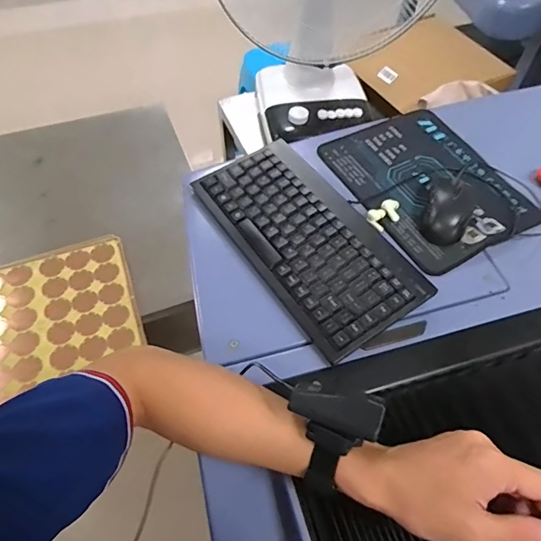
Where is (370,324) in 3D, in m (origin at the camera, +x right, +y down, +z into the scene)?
(0.104, 0.056, 0.453)

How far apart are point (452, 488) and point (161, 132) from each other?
2.993 feet

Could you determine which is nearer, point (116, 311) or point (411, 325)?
point (411, 325)

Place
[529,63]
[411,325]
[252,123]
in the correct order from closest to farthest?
[411,325] → [252,123] → [529,63]

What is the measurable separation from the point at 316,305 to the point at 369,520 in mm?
202

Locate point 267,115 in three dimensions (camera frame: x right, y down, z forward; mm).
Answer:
(-6, -374, 1057)

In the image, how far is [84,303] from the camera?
780mm

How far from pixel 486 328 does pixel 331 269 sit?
183 millimetres

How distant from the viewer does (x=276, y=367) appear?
1.467 feet

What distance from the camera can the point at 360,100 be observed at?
1.066 m

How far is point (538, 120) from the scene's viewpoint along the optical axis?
0.698 m

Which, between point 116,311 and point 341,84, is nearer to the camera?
point 116,311

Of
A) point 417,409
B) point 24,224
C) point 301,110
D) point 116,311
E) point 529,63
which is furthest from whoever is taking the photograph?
point 529,63

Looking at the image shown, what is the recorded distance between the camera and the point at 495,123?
0.703m

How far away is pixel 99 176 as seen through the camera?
3.165 feet

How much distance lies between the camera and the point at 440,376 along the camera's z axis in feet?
1.502

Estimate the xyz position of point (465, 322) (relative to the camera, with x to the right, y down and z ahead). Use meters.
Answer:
(0.217, 0.058, 0.486)

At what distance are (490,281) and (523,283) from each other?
0.039 meters

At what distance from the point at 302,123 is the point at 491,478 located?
85.7 cm

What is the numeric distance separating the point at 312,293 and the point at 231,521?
232 mm

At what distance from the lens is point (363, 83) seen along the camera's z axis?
3.753 ft

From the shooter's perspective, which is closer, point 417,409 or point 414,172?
point 417,409

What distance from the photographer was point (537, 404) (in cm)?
45.4
